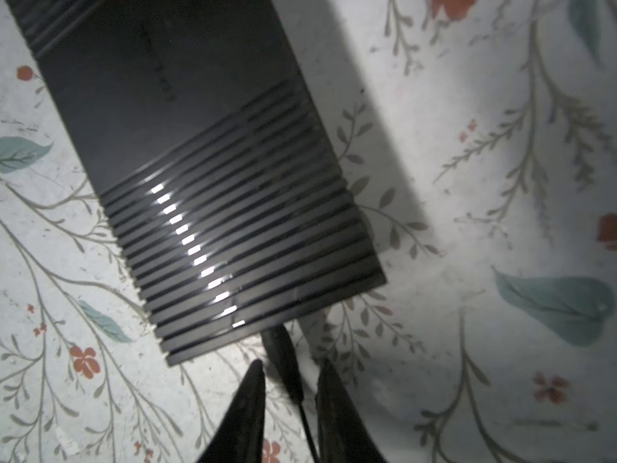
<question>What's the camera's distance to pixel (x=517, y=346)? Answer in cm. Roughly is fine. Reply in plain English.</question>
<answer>Looking through the camera, pixel (x=517, y=346) is about 9 cm away.</answer>
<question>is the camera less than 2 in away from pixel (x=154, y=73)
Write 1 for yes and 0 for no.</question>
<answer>0</answer>
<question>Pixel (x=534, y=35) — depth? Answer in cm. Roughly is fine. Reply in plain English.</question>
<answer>The z-distance from the camera to pixel (x=534, y=35) is 7 cm.</answer>
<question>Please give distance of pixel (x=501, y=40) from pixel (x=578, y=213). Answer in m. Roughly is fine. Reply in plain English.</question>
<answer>Pixel (x=501, y=40) and pixel (x=578, y=213) are 0.05 m apart.</answer>
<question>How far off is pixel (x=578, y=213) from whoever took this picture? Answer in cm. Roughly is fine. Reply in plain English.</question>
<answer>Relative to the camera, pixel (x=578, y=213) sits at a depth of 8 cm.</answer>
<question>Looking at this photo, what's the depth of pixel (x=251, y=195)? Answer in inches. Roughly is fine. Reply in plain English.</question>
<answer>The distance from the camera to pixel (x=251, y=195) is 3 in.</answer>
